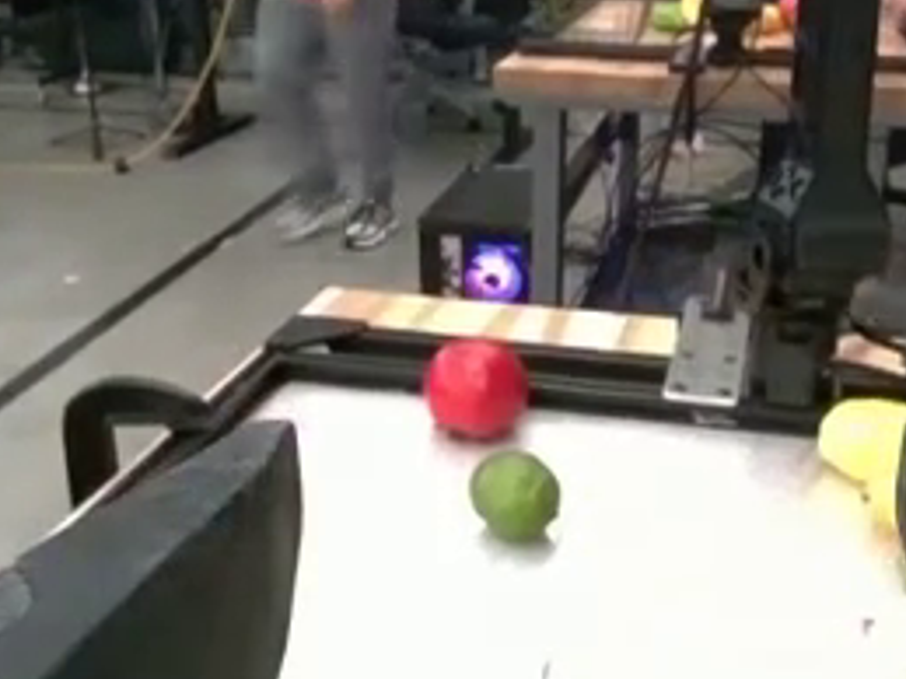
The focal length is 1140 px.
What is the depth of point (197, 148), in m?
4.853
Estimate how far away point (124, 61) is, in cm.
518.6
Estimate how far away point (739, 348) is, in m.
0.840
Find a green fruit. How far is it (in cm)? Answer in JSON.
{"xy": [512, 481], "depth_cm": 63.7}
